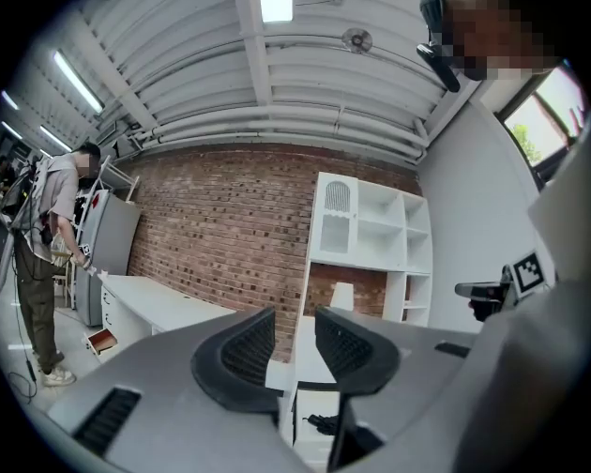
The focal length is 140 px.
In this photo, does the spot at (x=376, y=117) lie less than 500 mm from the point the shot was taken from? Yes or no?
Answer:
no
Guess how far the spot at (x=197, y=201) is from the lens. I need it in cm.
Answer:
134.5 cm
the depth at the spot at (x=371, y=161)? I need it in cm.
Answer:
144.0 cm
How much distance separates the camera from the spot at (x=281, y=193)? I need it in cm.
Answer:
133.6 cm
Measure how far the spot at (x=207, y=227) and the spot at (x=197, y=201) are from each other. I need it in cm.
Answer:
36.6 cm
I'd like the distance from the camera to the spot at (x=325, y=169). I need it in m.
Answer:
1.404 m
